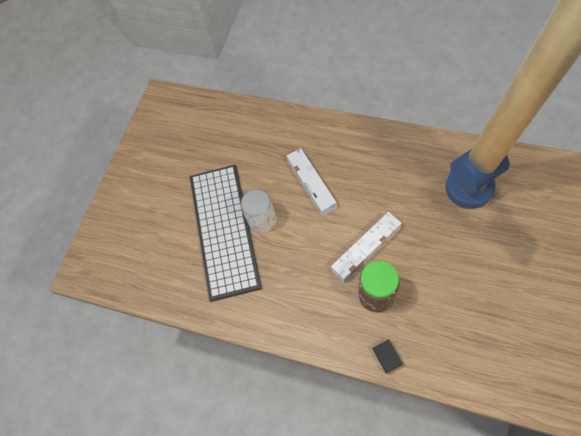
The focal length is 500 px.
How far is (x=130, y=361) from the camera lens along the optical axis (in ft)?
6.963

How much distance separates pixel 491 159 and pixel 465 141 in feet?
0.920

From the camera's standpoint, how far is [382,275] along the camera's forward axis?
41.62 inches

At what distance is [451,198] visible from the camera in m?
1.244

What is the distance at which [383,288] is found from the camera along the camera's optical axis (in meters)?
1.046

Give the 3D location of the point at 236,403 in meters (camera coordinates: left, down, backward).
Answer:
(0.218, 0.748, -2.007)

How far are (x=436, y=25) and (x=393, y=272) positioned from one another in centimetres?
206.8

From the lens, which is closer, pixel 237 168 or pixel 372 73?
pixel 237 168

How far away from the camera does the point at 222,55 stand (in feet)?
9.032

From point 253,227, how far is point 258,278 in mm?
130

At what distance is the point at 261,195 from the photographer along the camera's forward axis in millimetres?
1197

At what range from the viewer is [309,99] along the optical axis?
101.15 inches

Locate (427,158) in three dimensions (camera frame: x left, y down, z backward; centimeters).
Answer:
(-36.1, -15.6, -131.3)

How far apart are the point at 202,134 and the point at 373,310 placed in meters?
0.689

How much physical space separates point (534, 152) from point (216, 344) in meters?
1.438

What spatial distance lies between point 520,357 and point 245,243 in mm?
683

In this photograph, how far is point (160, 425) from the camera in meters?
2.005

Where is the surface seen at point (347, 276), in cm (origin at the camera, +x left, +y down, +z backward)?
(-13.5, 13.8, -117.8)

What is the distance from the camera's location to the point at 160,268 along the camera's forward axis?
126.9 centimetres

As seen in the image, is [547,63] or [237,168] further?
[237,168]

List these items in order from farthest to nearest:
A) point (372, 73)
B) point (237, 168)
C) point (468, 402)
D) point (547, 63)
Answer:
point (372, 73) → point (237, 168) → point (468, 402) → point (547, 63)

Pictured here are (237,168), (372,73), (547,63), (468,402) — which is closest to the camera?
(547,63)

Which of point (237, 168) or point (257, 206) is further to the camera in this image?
point (237, 168)
